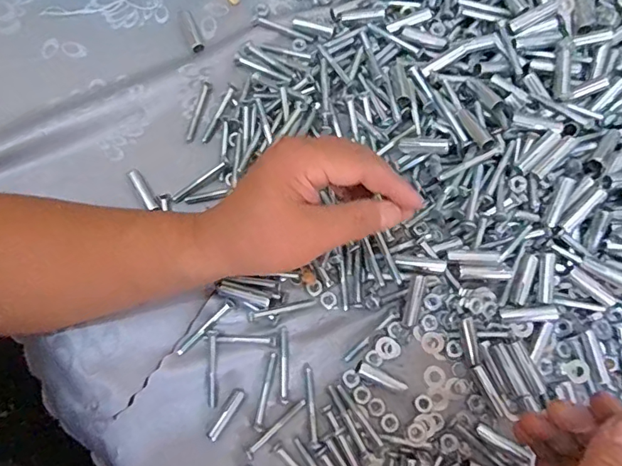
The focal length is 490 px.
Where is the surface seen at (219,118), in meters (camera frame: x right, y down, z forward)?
(-0.078, -0.097, 0.414)

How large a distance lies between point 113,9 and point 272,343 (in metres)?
0.335

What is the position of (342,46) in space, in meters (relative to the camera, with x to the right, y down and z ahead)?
(0.027, -0.166, 0.443)

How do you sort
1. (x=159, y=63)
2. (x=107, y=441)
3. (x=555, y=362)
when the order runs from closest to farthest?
1. (x=107, y=441)
2. (x=555, y=362)
3. (x=159, y=63)

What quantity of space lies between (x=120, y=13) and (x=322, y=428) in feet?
1.310

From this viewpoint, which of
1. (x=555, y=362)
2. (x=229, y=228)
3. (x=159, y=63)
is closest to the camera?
(x=229, y=228)

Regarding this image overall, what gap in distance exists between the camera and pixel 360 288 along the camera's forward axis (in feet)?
1.267

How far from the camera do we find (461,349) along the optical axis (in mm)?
378

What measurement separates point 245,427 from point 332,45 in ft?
1.076

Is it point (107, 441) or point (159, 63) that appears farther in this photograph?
point (159, 63)

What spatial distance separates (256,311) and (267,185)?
11.9 cm

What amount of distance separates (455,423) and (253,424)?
0.148 metres

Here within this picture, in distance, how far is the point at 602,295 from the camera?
38.7 cm

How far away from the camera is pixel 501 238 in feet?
1.314

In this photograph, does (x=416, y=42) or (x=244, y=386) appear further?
(x=416, y=42)

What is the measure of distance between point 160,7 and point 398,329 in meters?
0.356

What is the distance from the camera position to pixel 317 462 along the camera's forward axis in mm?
351

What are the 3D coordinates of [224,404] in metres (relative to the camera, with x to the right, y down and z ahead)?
(-0.064, 0.127, 0.356)

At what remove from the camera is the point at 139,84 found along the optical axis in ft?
1.376

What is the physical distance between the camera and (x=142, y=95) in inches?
16.40

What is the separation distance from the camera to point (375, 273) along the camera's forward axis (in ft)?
1.253

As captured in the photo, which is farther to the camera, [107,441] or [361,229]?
[107,441]

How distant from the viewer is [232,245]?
29.4cm
